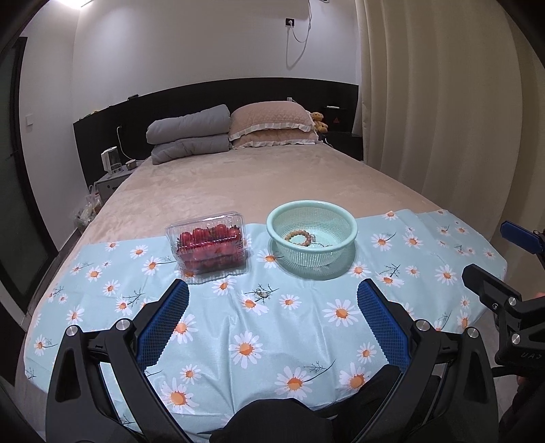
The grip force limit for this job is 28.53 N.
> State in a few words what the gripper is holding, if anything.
nothing
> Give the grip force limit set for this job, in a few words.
28.53 N
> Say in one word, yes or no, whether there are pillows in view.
Yes
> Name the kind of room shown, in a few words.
a bedroom
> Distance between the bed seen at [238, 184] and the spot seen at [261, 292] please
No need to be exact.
Approximately 569 millimetres.
